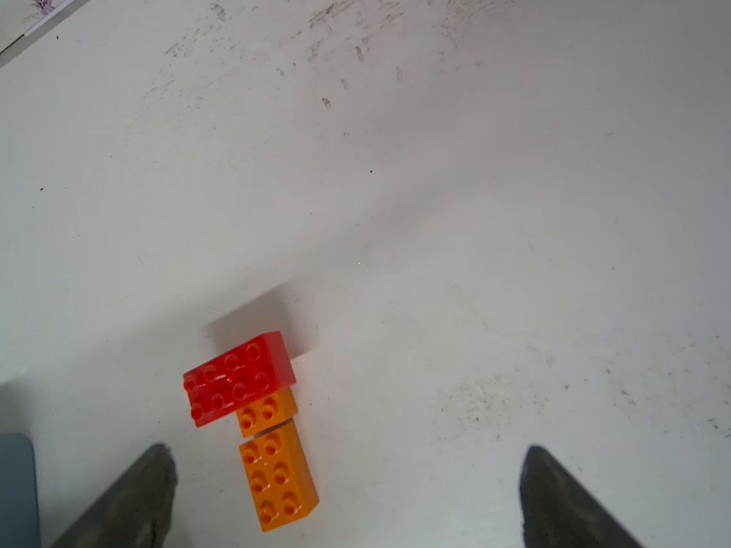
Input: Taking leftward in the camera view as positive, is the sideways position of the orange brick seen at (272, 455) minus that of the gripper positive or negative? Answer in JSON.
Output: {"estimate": "positive"}
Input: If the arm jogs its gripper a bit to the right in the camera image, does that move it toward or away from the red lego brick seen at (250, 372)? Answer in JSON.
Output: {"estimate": "away from"}
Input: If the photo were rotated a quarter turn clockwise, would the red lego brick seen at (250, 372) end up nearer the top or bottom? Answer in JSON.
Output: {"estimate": "top"}
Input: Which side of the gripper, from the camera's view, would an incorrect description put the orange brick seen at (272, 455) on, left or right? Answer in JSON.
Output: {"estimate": "right"}
